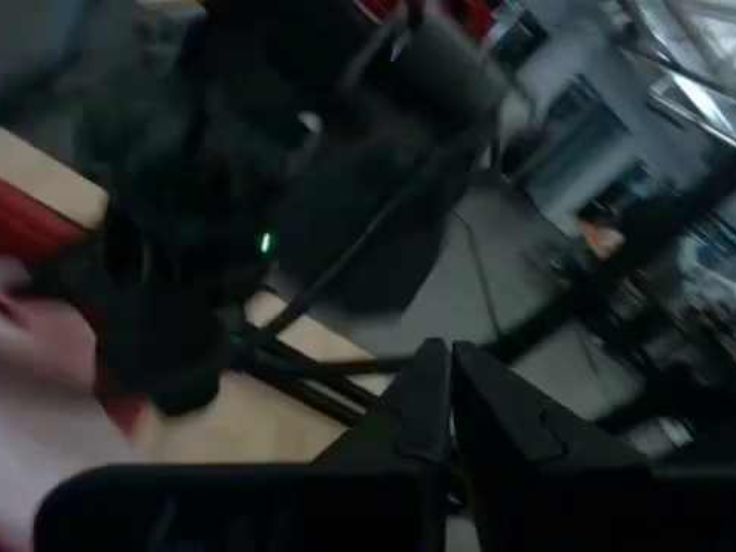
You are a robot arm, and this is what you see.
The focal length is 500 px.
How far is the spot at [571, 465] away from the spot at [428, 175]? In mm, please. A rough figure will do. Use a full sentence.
The spot at [571, 465] and the spot at [428, 175] sit about 151 millimeters from each other.
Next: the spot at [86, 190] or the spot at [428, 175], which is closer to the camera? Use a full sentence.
Of the spot at [86, 190] and the spot at [428, 175], the one in front from the camera's view is the spot at [428, 175].
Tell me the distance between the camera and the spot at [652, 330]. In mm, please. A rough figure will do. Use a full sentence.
The distance between the lens and the spot at [652, 330] is 5074 millimeters.
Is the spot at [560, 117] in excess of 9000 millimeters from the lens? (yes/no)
No
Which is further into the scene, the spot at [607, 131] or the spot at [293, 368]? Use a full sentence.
Of the pair the spot at [607, 131] and the spot at [293, 368], the one farther out is the spot at [607, 131].
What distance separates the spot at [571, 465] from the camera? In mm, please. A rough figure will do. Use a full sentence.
The spot at [571, 465] sits 54 millimeters from the camera.
